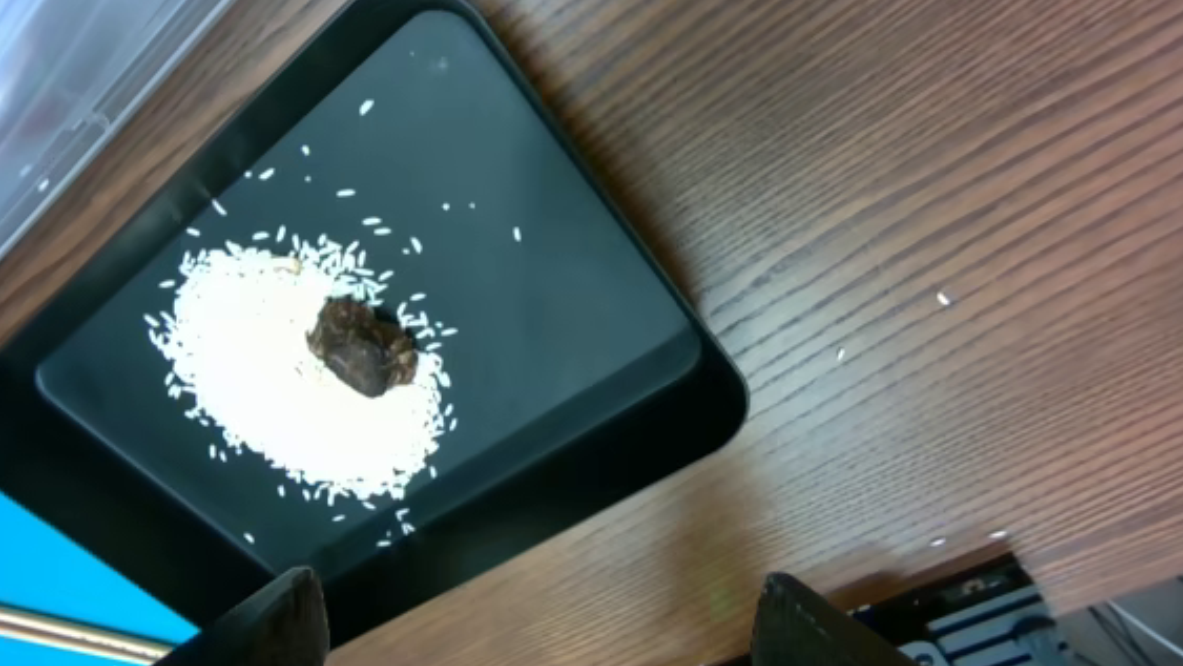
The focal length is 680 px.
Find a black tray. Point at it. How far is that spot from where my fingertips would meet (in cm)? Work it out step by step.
Where the fingertips would meet: at (534, 609), depth ≈ 9.5 cm
Black tray: at (64, 425), depth ≈ 30.4 cm
Ahead = object depth − fingertip depth = 30.4 − 9.5 = 20.9 cm
Right of the fingertips ≈ -21.2 cm
Down from the fingertips ≈ -0.5 cm
Straight-line distance = √(ahead² + right² + down²) = √(20.9² + (-21.2)² + (-0.5)²) = 29.8 cm
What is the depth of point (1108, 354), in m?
0.267
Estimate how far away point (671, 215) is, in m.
0.248
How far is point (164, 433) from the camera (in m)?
0.308
